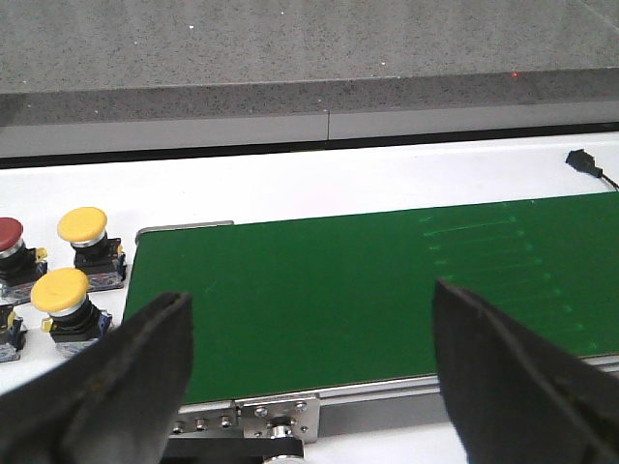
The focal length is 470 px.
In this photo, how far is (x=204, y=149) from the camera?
1.911 ft

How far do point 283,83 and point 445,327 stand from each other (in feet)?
1.449

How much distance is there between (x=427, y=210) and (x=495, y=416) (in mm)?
329

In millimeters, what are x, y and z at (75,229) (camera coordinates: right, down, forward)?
(-188, 15, 383)

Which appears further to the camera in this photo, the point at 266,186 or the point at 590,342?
the point at 266,186

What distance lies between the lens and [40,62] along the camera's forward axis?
0.546 metres

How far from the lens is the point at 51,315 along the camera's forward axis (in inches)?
13.29

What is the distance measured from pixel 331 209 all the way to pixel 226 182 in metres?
0.126

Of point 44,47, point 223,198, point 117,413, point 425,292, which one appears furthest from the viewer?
point 44,47

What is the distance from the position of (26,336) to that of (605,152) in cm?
64.5

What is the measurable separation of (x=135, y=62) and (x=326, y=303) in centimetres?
37.9

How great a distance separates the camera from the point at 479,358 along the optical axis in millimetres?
94

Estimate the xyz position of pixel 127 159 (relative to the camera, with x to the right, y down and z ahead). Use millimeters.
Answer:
(-221, -61, 574)

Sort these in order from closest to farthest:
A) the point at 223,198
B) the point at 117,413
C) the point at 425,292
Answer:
the point at 117,413 < the point at 425,292 < the point at 223,198

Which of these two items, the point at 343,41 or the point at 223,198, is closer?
the point at 223,198

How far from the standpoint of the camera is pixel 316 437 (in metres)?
0.329

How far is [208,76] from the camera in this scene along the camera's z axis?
1.713 ft

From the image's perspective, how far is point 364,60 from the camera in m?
0.551

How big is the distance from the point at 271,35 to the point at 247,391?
45.6cm

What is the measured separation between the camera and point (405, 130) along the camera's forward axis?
592mm

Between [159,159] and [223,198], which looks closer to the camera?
[223,198]

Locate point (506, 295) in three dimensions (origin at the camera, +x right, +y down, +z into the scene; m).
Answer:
(0.141, 0.061, 0.343)

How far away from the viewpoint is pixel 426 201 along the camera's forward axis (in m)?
0.517
